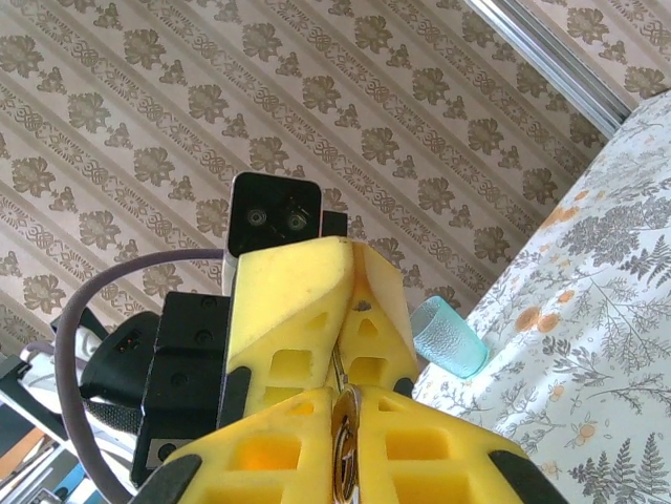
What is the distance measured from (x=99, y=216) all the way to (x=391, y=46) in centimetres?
58.7

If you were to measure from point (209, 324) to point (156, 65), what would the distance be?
0.69 meters

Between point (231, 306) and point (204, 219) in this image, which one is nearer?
point (231, 306)

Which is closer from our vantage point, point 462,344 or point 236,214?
point 236,214

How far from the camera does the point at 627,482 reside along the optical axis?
0.29 metres

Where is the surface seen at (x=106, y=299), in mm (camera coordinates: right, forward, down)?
(-400, 700, 83)

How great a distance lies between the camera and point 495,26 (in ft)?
2.40

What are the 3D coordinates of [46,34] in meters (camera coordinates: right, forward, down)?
(-0.489, 0.678, -0.364)

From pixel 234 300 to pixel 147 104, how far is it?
0.71 metres

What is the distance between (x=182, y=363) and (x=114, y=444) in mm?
224

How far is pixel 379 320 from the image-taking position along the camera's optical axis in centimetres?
9.7

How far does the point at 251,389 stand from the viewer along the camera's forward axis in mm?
102

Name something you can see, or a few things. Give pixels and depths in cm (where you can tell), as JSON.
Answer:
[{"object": "fine silver shackle", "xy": [336, 370], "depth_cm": 10.2}, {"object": "padlock", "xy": [343, 455]}]

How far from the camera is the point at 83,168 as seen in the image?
2.253ft

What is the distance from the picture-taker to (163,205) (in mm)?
699

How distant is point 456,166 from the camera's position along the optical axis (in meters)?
0.74

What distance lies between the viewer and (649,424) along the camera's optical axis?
11.83 inches

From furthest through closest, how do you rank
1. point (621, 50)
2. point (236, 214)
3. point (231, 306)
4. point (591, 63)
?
1. point (591, 63)
2. point (621, 50)
3. point (236, 214)
4. point (231, 306)
